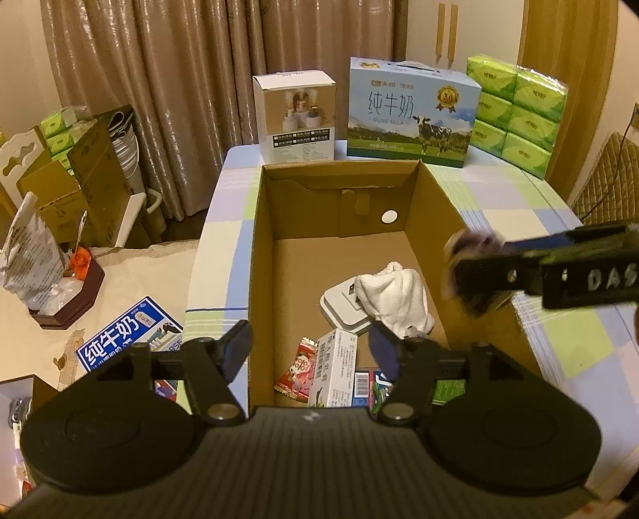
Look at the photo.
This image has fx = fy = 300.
the surface at 317,166 / the surface at 558,189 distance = 107.4 centimeters
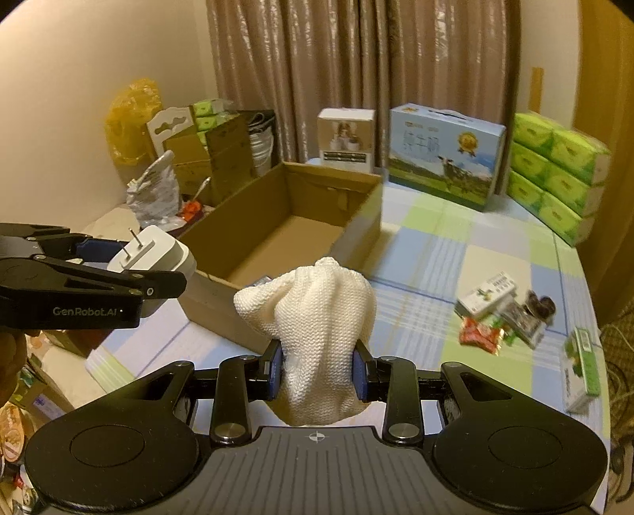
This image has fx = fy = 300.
the surface at 230,265 / the surface at 232,43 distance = 184.0 centimeters
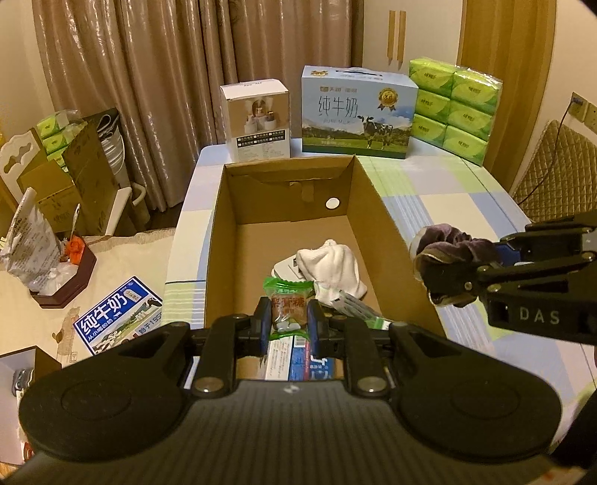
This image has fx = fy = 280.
the surface at 230,328 / the surface at 313,33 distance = 155.6 centimeters
